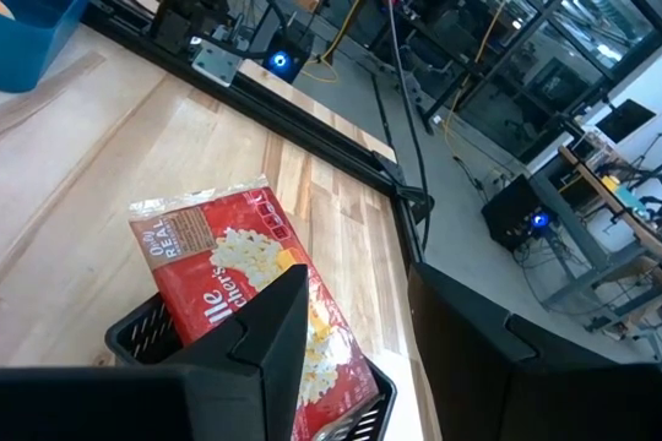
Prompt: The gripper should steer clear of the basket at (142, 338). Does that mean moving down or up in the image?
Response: up

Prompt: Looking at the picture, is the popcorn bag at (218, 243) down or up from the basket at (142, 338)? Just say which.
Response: up

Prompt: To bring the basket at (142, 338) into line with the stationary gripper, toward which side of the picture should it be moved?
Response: right

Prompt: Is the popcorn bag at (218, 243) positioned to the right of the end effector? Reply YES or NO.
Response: NO

